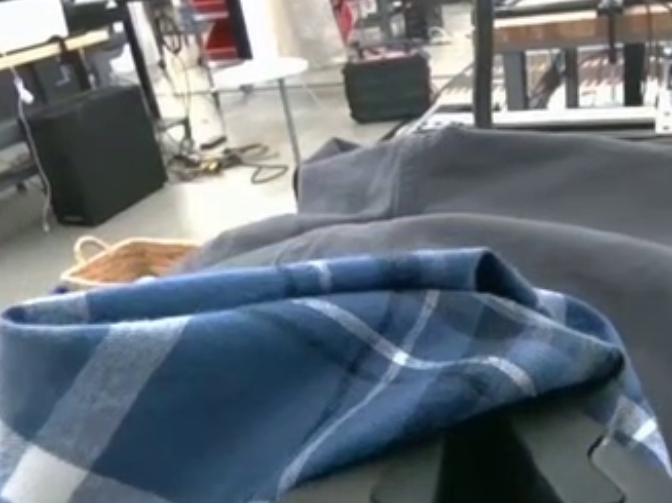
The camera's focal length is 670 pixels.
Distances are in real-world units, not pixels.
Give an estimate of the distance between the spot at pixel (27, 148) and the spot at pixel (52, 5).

~0.745m

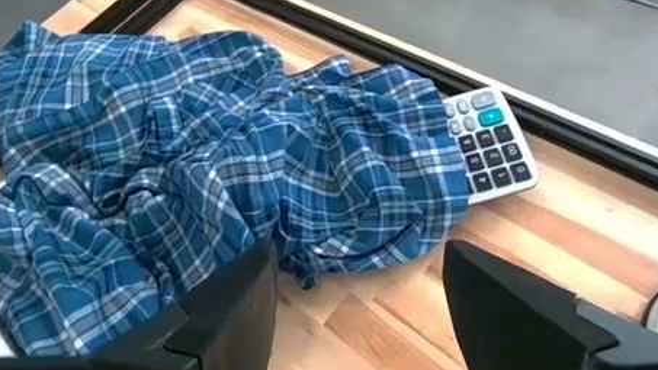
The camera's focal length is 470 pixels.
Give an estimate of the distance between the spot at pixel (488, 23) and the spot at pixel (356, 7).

~0.535m

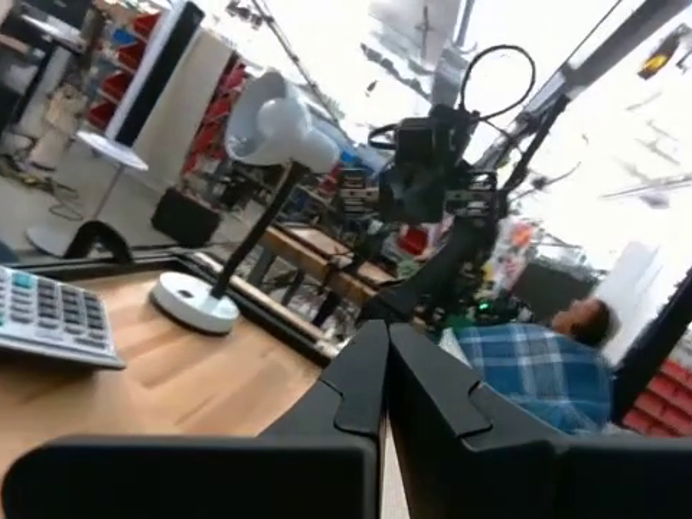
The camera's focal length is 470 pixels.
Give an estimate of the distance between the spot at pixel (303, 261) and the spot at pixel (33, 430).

~1.485m

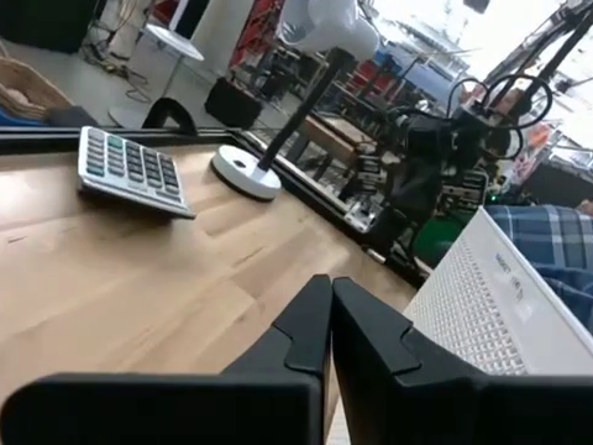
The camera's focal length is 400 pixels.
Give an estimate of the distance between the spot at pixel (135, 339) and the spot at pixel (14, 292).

~0.090m

